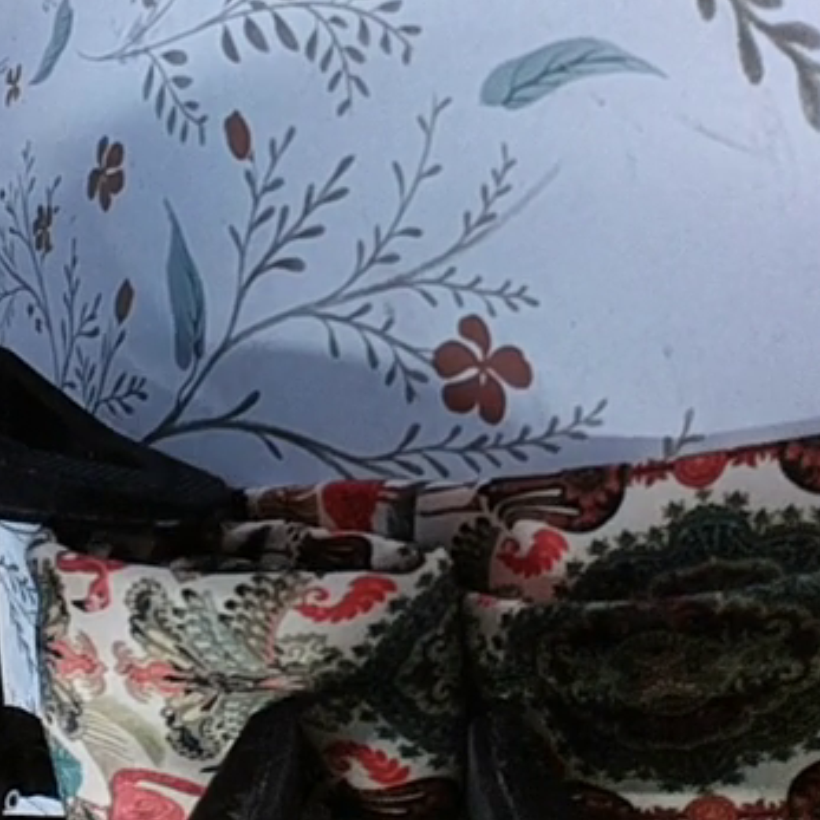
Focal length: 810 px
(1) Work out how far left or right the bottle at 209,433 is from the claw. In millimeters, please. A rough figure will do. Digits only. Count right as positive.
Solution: Not in the image.
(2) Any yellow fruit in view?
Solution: No.
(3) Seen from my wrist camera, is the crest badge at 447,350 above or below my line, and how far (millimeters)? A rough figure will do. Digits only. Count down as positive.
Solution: Can't see any crest badge.
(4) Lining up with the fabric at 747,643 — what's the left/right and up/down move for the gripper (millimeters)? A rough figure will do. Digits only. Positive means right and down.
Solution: (+35, -31)
